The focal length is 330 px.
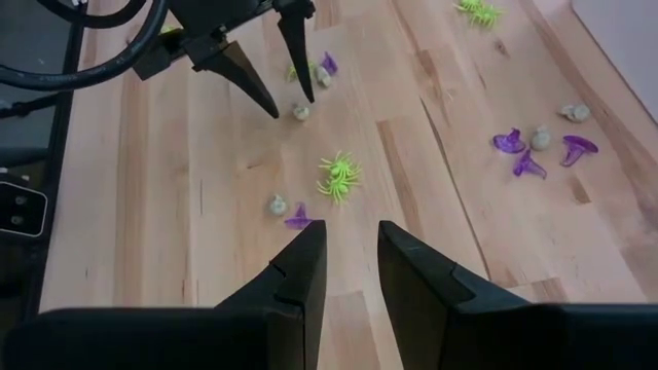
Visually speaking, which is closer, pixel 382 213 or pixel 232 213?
pixel 382 213

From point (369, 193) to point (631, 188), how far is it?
0.186 meters

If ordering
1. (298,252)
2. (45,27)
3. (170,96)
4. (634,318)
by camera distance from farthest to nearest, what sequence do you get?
(45,27), (170,96), (298,252), (634,318)

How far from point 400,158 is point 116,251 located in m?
0.258

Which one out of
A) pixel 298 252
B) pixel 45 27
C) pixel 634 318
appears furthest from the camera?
pixel 45 27

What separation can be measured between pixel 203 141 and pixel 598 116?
0.338 m

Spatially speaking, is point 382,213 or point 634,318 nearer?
point 634,318

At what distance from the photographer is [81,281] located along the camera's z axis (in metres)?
0.285

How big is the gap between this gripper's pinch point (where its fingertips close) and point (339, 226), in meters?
0.155

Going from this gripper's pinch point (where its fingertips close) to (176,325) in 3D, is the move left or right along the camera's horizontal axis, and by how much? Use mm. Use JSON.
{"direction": "left", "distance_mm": 26}

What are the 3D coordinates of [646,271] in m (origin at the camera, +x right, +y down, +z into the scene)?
(0.207, 0.058, 0.214)

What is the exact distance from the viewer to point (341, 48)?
1.092 ft

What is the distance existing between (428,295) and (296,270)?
2.8cm

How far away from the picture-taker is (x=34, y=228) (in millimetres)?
293

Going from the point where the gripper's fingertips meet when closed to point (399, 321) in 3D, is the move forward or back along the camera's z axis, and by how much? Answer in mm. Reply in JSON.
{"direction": "back", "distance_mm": 24}

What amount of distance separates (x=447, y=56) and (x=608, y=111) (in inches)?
5.27

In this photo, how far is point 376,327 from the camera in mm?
231

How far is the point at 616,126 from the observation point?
0.832 ft

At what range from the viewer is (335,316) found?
23.9 centimetres

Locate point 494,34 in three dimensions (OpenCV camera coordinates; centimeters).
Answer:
(15.5, -13.7, 30.6)

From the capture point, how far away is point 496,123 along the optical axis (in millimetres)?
272

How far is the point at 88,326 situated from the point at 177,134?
1.070ft

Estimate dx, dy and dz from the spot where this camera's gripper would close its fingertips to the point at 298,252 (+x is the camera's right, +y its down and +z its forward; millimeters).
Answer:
(-17, -2, -28)

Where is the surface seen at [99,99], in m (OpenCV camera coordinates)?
(-0.253, -0.093, 0.368)

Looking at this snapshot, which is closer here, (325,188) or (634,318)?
(634,318)

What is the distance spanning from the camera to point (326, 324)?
0.779 ft

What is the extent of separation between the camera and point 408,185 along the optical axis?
0.266m
